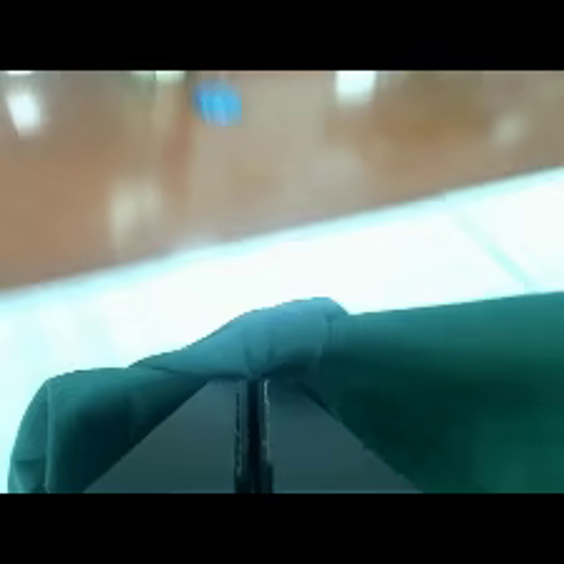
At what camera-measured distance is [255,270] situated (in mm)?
901

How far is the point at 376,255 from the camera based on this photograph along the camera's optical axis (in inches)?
38.32

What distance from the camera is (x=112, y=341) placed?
2.508 feet

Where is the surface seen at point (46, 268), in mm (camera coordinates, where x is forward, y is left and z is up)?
(819, 293, 32)

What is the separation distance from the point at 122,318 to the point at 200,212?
0.243 meters

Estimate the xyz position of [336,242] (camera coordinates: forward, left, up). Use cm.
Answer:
(97.6, -11.8, 7.9)

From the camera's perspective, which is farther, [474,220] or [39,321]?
[474,220]

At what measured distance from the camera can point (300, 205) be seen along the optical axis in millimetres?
1017

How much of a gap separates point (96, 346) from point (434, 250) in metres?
0.572

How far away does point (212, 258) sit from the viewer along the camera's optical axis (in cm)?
90.0

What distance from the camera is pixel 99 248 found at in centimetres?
86.3

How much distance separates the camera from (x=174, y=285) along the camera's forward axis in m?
0.850

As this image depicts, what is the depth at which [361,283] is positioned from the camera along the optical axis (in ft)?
3.033

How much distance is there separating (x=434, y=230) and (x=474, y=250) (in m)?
0.075

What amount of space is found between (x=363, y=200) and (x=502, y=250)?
254 millimetres

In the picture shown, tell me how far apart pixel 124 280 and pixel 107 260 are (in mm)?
44

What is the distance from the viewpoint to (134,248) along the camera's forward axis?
2.882ft

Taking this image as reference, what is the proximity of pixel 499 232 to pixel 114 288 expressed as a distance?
2.242 feet

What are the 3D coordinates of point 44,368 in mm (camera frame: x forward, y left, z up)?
(717, 259, -91)

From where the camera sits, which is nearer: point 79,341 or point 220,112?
point 79,341
